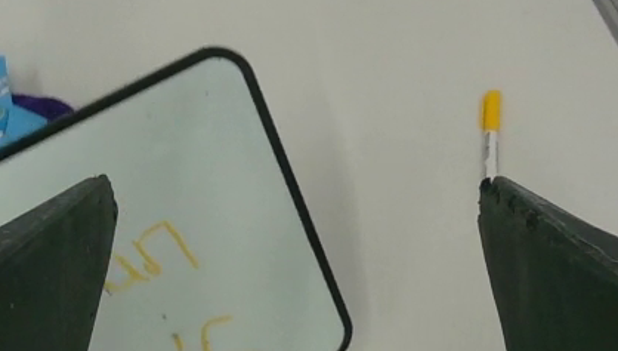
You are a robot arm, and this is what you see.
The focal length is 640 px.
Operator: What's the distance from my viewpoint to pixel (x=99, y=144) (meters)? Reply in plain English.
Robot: The distance from the camera to pixel (x=99, y=144) is 0.284m.
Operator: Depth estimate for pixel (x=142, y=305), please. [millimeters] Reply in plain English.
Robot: The camera sees pixel (x=142, y=305) at a depth of 322mm.
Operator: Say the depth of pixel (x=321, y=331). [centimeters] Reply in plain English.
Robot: The camera is separated from pixel (x=321, y=331) by 38.4cm.
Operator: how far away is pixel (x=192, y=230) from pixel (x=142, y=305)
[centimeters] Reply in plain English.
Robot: The Euclidean distance from pixel (x=142, y=305) to pixel (x=192, y=230) measures 4.4cm.
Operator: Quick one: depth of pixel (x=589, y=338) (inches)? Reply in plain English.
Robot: The estimated depth of pixel (x=589, y=338) from the camera is 3.8in.
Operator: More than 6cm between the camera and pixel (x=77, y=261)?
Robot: yes
